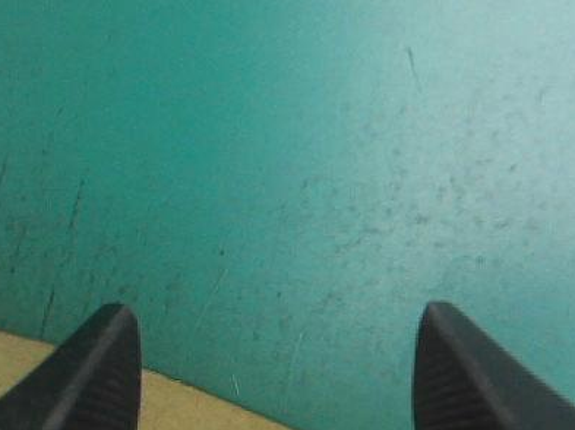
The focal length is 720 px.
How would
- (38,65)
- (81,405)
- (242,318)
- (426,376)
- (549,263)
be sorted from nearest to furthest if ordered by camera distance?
(81,405)
(426,376)
(549,263)
(242,318)
(38,65)

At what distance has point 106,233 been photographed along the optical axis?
33.3 cm

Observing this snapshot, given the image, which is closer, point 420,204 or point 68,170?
point 420,204

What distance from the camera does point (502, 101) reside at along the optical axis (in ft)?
0.922

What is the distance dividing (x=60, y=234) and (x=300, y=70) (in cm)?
13.8

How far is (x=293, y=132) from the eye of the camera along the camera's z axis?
1.009 ft

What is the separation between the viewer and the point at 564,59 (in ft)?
0.902

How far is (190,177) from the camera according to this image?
0.322 metres

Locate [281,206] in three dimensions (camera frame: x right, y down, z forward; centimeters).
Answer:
(-0.3, -0.3, 30.7)

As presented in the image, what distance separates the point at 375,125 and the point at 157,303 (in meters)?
0.123

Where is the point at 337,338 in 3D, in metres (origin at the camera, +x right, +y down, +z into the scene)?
(0.020, 0.049, 0.294)

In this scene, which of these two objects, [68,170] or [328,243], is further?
[68,170]

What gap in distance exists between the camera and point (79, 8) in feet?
1.146

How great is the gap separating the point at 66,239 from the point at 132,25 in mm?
106

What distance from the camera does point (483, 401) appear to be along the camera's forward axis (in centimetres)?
9.1

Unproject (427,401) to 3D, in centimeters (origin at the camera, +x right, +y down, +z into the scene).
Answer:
(2.1, 2.8, 11.4)

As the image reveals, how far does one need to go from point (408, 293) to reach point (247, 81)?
0.115 m

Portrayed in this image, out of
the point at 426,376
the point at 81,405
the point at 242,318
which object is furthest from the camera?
the point at 242,318

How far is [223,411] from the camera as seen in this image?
0.296 metres

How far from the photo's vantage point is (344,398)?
29.2 cm

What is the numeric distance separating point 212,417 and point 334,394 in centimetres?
4.9

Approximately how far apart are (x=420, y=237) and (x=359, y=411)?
0.235ft

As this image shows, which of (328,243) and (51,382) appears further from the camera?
(328,243)
